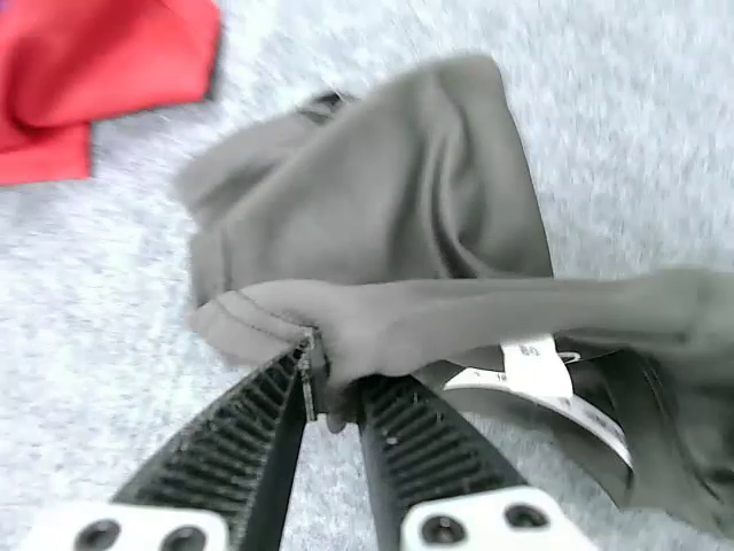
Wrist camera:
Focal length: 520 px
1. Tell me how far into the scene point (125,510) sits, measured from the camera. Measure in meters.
0.073 m.
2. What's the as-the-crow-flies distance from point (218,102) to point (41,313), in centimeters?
14.3 cm.
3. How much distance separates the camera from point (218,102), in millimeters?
282 mm.
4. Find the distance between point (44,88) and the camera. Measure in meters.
0.244 m.
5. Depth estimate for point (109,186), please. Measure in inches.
10.8 in.
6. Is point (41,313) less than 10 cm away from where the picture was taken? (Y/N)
N.
